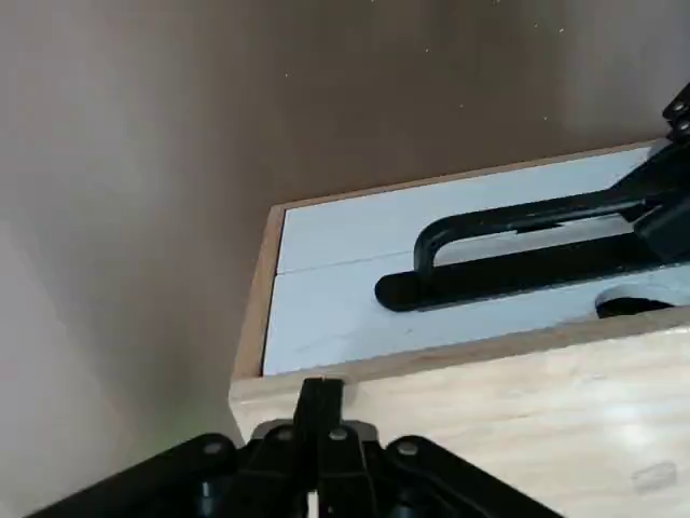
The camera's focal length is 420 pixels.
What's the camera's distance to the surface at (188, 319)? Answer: About 386 mm
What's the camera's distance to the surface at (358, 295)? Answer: About 195 mm
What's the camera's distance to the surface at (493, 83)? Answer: About 300 mm
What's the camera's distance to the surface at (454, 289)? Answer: About 187 mm
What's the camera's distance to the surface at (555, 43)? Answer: About 289 mm
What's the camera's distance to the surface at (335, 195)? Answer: About 328 mm
